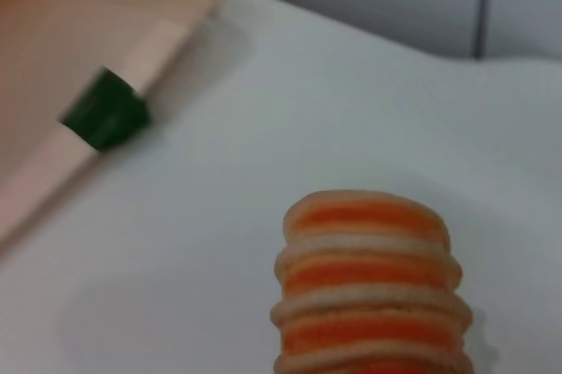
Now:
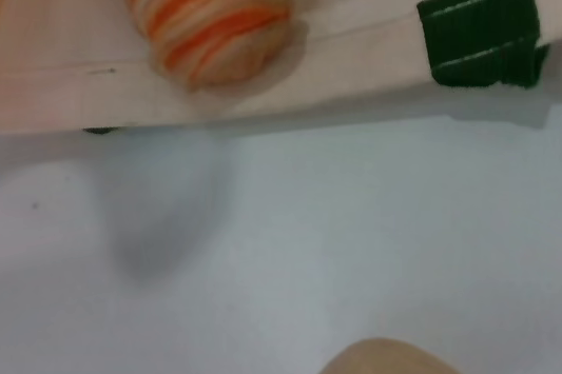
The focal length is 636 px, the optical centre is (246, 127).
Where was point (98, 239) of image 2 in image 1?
out of view
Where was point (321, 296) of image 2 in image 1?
out of view
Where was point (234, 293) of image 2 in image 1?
out of view
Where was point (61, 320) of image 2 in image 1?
out of view
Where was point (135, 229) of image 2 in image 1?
out of view
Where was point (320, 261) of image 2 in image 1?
out of view
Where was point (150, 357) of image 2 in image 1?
out of view
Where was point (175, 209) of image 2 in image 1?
out of view
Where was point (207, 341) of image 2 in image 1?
out of view
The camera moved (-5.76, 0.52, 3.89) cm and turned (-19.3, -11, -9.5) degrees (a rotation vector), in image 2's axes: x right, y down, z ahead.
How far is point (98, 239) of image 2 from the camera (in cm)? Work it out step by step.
Same point in image 1: out of view, so can't triangulate
Depth ≈ 26.2 cm
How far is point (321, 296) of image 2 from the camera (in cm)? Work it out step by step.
Same point in image 1: out of view, so can't triangulate
Depth ≈ 22.8 cm
